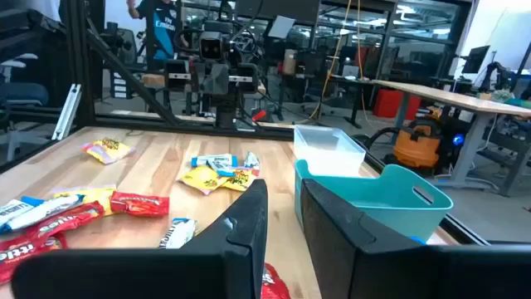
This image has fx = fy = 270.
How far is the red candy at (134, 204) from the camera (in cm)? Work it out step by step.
Actual span ~ 7.8 cm
Edge pixels: (111, 202), (168, 208)
Span in the image = sqrt((168 - 111)**2 + (208 - 202)**2) = 57 px
Distance = focal length * actual span / span in the image = 270 * 7.8 / 57 = 36.9 cm
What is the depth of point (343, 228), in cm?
6.7
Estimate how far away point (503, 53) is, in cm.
352.3
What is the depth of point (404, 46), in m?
4.63
